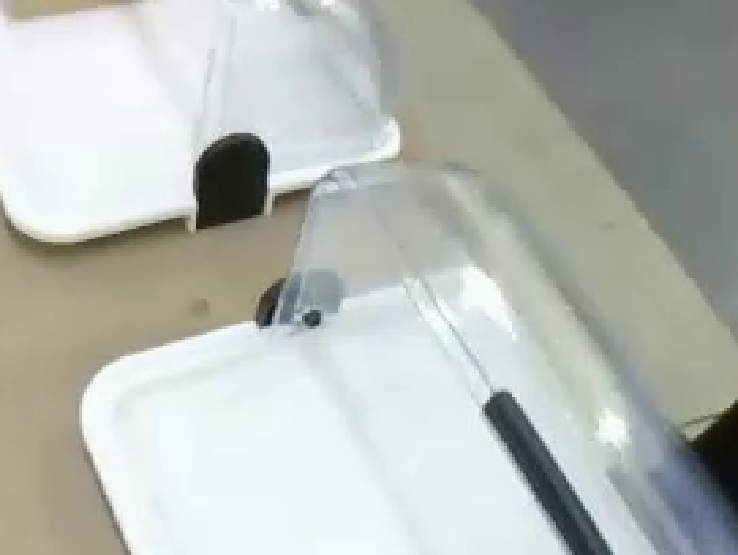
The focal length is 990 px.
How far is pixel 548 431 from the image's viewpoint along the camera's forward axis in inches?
16.33

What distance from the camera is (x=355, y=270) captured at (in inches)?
23.48

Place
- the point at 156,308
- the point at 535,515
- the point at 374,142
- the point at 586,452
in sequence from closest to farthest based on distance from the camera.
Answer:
1. the point at 586,452
2. the point at 535,515
3. the point at 156,308
4. the point at 374,142

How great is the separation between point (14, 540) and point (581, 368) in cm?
32.5

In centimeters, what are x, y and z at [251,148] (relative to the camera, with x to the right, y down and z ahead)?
(-7.9, -8.9, 66.7)

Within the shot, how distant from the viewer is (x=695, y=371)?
192.3 cm

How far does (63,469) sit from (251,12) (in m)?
0.300

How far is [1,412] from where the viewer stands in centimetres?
57.2

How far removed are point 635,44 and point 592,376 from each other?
2.421m

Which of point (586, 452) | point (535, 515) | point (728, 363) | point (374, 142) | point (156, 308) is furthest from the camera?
point (728, 363)

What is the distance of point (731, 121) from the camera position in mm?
2540

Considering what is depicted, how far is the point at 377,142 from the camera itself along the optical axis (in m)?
0.754

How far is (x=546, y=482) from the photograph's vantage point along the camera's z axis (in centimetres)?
38.6

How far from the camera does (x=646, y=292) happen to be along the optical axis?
2.036 meters

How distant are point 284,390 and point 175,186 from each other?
190 mm

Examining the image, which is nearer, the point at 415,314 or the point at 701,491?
the point at 701,491

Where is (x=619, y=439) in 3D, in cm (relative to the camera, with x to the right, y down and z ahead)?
(10.9, 6.9, 41.7)

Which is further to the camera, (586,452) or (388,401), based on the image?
(388,401)

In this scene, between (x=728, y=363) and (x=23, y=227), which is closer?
(x=23, y=227)

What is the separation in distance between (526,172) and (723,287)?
510 mm

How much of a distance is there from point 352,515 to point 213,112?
27.3 cm

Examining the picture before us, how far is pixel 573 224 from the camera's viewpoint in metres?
2.112

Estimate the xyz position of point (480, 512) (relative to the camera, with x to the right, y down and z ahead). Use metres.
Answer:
(0.069, 0.142, 0.588)
